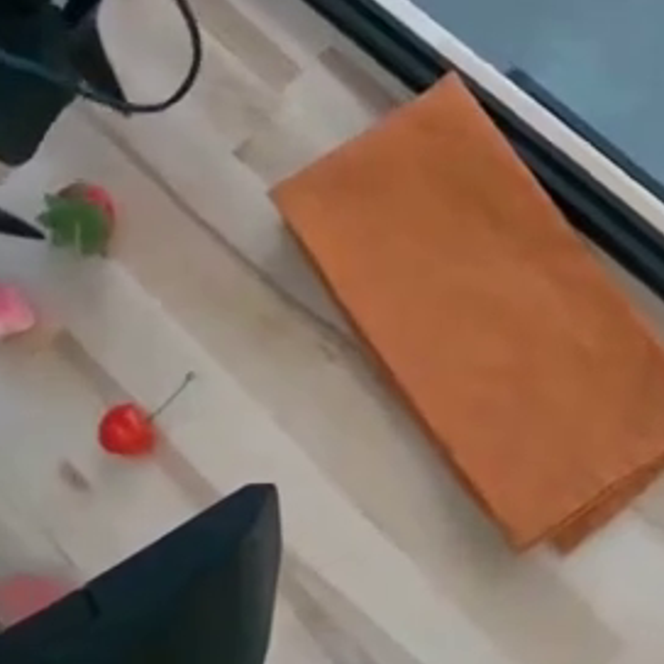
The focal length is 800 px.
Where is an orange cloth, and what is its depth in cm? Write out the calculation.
Location: (562, 408)
Edge pixels: (352, 143), (632, 497)
Apparent size = √((632 − 352)² + (497 − 143)²) = 451 px
True size ≈ 23.0 cm
Distance from the camera = focal length × true size / apparent size = 800 × 23.0 / 451 = 40.8 cm
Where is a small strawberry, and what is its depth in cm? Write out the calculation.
Location: (79, 211)
Edge pixels: (69, 248), (89, 183)
Apparent size = √((89 − 69)² + (248 − 183)²) = 68 px
True size ≈ 3.6 cm
Distance from the camera = focal length × true size / apparent size = 800 × 3.6 / 68 = 42.4 cm
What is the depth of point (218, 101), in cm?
45.9
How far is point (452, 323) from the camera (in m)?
0.404
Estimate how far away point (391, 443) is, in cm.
40.2
